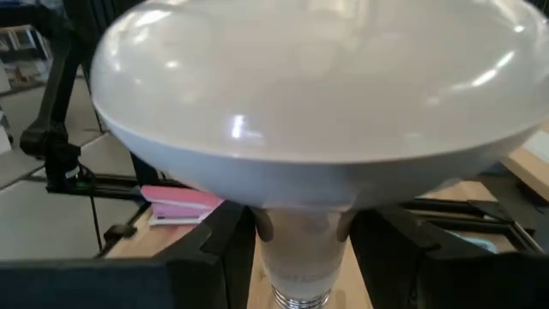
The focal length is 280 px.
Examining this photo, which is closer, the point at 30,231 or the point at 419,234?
the point at 419,234

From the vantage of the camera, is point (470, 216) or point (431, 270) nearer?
point (431, 270)

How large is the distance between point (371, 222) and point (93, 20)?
57.2 cm

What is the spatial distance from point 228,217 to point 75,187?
31.01 inches

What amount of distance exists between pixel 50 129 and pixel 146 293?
0.752 meters

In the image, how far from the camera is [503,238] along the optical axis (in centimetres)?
50.3

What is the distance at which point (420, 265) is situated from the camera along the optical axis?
0.203ft

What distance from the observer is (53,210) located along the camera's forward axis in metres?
2.009

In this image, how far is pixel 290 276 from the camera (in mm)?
95

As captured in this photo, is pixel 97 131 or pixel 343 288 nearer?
pixel 343 288

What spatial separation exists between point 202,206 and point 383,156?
1.762 feet

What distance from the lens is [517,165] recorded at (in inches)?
24.40

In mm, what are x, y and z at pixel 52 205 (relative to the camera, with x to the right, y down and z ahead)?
(-1667, 386, 2062)

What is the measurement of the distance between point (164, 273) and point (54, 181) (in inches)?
33.16

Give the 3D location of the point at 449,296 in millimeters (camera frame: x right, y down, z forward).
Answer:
(35, 28, 54)

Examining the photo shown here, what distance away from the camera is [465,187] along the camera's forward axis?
0.649 m

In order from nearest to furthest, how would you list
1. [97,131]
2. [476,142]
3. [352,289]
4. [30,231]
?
[476,142] < [352,289] < [30,231] < [97,131]

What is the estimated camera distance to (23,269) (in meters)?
0.035

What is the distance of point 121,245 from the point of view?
524mm

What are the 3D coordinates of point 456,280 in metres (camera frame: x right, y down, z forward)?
(0.035, 0.024, 0.052)

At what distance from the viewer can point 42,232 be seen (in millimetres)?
1809

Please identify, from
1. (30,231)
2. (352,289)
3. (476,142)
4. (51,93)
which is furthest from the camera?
(30,231)

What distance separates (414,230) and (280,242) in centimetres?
3.9
